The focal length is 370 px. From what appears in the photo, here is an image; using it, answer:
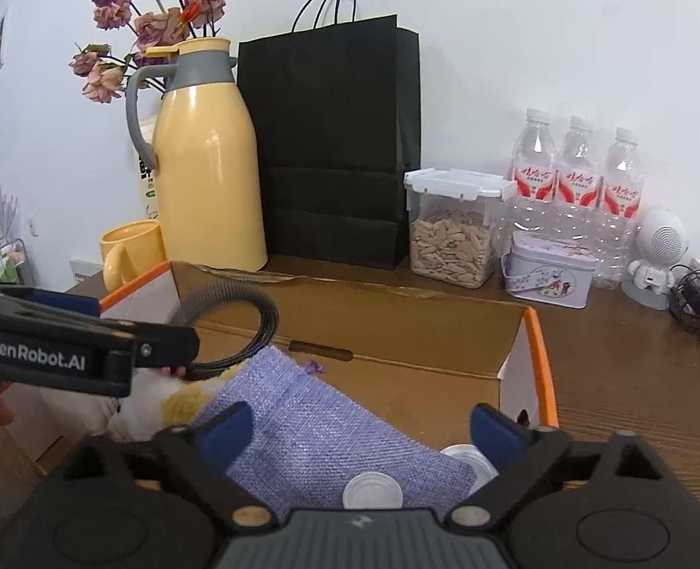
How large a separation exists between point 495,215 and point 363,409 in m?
0.289

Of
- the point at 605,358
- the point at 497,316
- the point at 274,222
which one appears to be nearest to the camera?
the point at 497,316

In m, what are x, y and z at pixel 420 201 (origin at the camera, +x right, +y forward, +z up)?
(0.081, 0.418, 0.096)

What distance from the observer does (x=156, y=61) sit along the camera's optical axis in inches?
16.08

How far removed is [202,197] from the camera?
402mm

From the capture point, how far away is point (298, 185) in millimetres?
496

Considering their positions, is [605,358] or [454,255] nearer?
[605,358]

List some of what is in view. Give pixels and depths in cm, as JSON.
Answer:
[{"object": "lilac woven pouch", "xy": [323, 434], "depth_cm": 18.4}]

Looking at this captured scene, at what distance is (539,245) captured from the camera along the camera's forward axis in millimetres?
395

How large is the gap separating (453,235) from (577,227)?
176 millimetres

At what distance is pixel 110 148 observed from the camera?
2.554 feet

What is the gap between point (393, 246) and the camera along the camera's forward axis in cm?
46.8

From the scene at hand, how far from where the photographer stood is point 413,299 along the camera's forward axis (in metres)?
0.269

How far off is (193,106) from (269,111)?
13.5 cm

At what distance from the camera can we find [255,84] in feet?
1.538

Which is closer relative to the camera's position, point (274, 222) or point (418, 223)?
point (418, 223)

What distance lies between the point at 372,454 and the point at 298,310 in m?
0.153

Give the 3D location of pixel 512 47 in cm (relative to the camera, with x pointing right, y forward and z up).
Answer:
(21.6, 40.1, 33.2)
